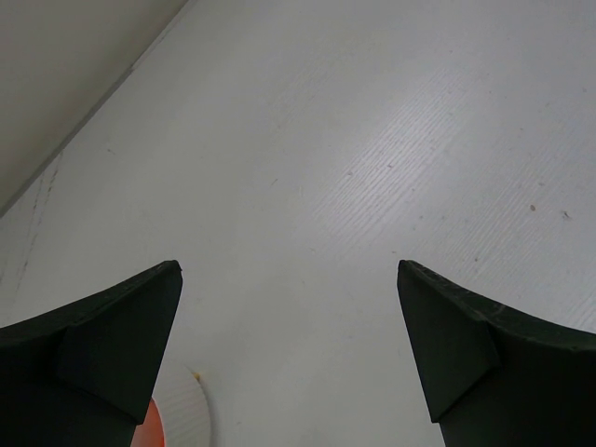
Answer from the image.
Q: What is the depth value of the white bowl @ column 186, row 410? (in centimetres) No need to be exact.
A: About 30 centimetres
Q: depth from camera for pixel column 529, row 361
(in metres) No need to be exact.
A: About 0.06 metres
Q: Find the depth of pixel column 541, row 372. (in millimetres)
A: About 60 millimetres
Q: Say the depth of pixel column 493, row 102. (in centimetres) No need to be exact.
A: About 36 centimetres
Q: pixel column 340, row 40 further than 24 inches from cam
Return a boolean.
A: False
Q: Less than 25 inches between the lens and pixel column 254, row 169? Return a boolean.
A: True
